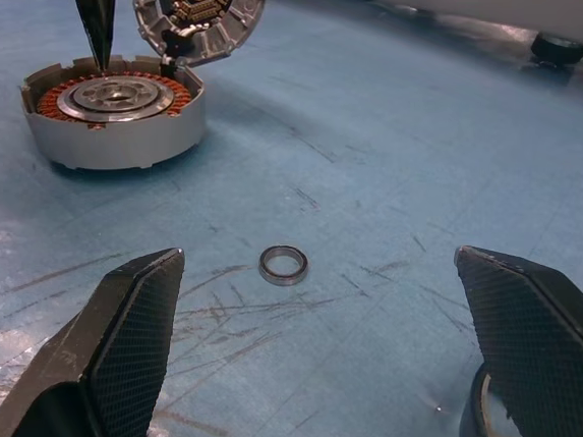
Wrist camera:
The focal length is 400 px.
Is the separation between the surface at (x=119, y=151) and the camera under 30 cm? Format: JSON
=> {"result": true}
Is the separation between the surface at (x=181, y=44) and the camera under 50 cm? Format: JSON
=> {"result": true}
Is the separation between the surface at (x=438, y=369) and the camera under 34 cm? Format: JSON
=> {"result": true}
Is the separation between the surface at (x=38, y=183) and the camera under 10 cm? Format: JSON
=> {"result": false}
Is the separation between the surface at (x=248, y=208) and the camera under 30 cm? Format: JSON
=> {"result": true}
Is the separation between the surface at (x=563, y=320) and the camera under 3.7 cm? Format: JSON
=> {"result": false}
